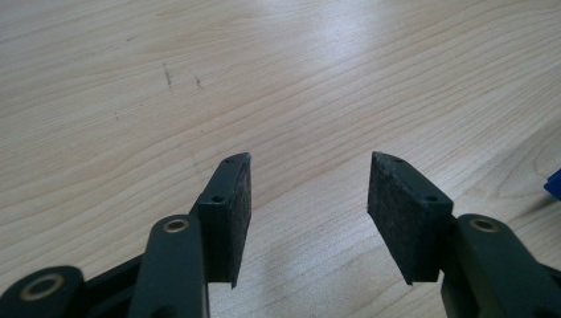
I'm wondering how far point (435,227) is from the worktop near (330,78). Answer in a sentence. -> The distance of the worktop near (330,78) from point (435,227) is about 15.6 centimeters.
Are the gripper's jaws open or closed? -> Open
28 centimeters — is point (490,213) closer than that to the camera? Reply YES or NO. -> YES
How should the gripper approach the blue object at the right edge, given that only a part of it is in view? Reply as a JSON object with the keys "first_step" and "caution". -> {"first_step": "move the camera right until the whole object is in view", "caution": "do not close the jaws before its full shape is seen"}
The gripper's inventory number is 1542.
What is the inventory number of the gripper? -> The gripper's inventory number is 1542.
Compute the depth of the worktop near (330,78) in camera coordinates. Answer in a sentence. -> Measured from the camera, the worktop near (330,78) is 20.7 centimeters away.
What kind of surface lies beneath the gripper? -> A pale surface with a wood-grain look
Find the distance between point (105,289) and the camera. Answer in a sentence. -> Seen from the camera, point (105,289) lies at a depth of 6.4 centimeters.
